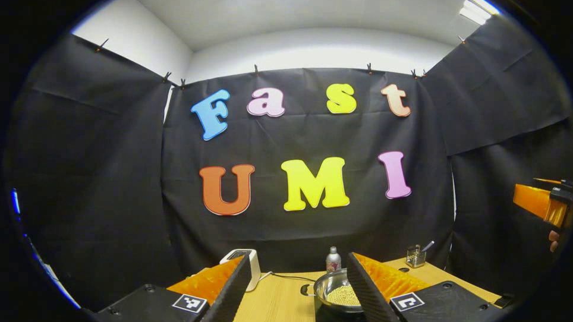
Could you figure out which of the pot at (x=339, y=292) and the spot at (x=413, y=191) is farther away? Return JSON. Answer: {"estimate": "spot at (x=413, y=191)"}
